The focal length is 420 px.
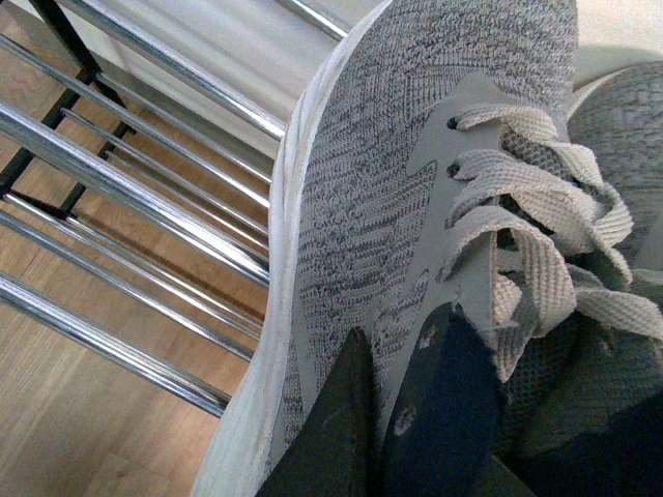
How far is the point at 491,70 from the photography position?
0.363 ft

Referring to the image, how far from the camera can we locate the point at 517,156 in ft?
0.299

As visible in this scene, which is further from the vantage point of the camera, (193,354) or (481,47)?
(193,354)

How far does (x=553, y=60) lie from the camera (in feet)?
0.375

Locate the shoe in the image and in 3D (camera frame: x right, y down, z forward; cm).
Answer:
[372, 196], at (1.1, -1.5, 11.0)

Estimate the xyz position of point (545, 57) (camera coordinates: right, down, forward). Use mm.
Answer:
(59, -55, 114)

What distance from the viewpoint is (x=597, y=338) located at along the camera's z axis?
8.2cm

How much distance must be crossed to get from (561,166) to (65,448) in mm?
753

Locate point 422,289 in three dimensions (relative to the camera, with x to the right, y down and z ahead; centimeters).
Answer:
(1.7, 0.7, 7.9)

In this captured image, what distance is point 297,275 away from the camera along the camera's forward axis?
116 mm

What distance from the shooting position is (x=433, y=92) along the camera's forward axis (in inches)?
4.37

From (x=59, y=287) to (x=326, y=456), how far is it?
2.288ft

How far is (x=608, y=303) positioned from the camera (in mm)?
75

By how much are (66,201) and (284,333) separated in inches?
25.44

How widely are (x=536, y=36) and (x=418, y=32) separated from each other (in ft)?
0.108

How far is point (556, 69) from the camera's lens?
0.114 m

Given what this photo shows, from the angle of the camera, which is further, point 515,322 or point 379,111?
point 379,111
